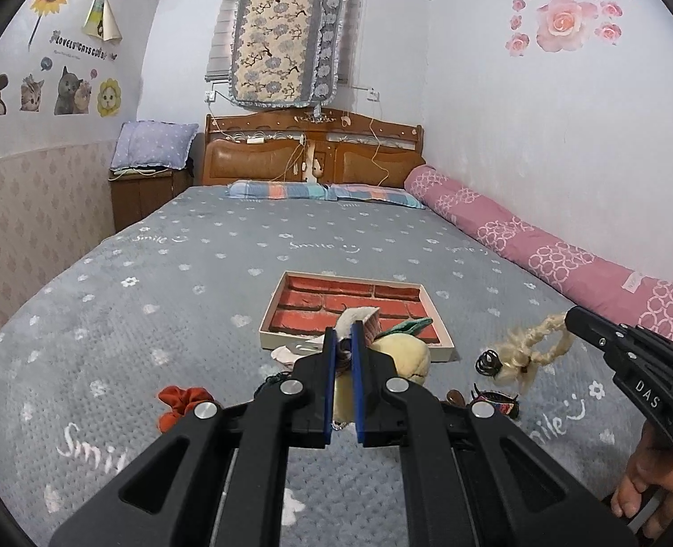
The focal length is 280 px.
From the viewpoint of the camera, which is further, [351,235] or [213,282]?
[351,235]

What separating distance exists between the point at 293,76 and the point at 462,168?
143.8 centimetres

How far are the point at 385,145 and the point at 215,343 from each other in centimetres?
209.9

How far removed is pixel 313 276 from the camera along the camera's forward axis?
0.637 m

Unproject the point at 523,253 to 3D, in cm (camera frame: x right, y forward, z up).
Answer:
(72.8, 89.4, 7.2)

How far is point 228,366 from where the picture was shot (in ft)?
1.263

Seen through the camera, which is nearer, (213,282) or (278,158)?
(213,282)

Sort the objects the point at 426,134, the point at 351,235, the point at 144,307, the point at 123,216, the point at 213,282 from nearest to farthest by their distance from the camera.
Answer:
the point at 144,307, the point at 213,282, the point at 351,235, the point at 123,216, the point at 426,134

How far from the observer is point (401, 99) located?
6.424 feet

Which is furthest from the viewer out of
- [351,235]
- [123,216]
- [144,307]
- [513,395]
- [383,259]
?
[123,216]

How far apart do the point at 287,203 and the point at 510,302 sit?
47.53 inches

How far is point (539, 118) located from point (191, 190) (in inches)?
82.75

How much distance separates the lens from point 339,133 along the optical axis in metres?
1.997

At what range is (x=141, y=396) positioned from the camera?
286 millimetres

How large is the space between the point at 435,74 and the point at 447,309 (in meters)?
2.164

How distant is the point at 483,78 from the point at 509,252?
1185mm

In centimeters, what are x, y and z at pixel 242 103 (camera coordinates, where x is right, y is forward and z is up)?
(-73.3, 175.5, 130.0)

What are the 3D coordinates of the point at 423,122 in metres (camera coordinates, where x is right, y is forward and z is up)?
(0.752, 2.058, 1.305)

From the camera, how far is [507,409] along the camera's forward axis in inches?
12.20

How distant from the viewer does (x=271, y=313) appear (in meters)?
0.503

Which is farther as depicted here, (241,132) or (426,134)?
(426,134)

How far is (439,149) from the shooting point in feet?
6.118

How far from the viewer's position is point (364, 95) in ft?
6.265
